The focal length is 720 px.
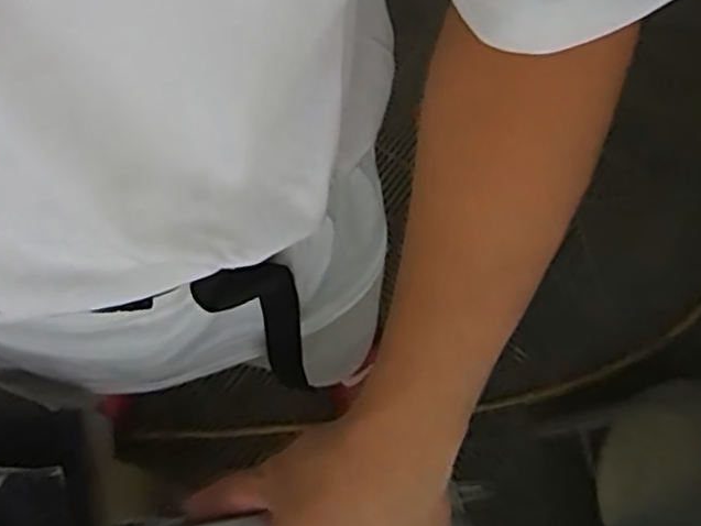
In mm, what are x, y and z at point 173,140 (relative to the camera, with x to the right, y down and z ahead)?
(-68, -48, 262)

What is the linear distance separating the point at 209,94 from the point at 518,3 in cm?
11.7

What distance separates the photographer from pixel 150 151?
0.259 m

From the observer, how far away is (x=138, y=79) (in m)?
0.224

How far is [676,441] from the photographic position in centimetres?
113.2

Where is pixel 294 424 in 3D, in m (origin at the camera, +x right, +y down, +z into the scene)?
(-0.104, 0.254, 1.276)

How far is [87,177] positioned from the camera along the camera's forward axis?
0.251 metres

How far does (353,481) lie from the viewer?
0.364m

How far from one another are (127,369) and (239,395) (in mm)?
809

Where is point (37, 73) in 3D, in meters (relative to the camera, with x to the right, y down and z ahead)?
(-0.095, -0.057, 0.200)

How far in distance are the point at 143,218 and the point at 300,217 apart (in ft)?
0.272

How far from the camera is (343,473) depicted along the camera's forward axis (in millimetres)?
367

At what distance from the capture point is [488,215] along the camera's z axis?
0.301 meters

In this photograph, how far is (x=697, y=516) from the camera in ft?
3.750

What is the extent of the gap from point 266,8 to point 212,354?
29.8cm

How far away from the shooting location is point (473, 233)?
1.009 feet

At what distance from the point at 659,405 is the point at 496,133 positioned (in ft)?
3.150

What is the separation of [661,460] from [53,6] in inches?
44.28
